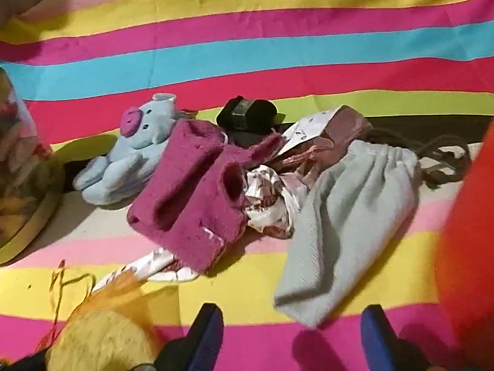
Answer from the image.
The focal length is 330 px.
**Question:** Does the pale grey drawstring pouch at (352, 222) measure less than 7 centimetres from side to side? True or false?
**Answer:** True

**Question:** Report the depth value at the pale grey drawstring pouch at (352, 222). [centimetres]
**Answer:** About 18.8 centimetres

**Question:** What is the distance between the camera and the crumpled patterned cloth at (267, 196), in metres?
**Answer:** About 0.192 metres

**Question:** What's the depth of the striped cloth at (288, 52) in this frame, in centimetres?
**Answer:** About 35.4 centimetres

